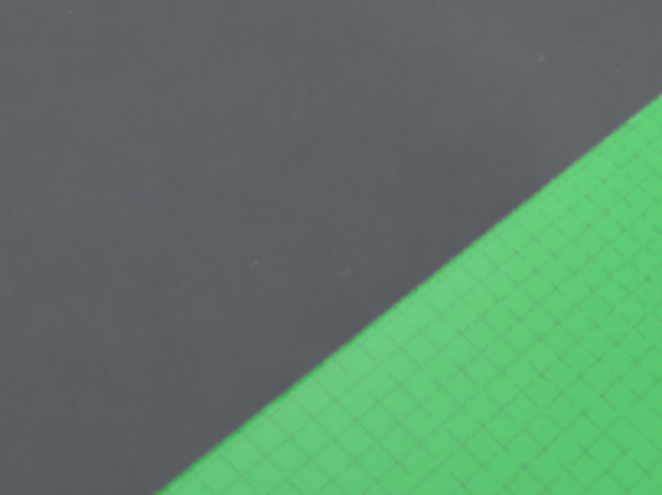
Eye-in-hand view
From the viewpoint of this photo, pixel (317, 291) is 1.22 meters away.
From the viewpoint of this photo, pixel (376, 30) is 1.38 meters away.
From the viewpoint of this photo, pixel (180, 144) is 1.29 meters away.
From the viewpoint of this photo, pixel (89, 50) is 1.33 meters away.
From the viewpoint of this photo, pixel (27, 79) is 1.31 meters away.
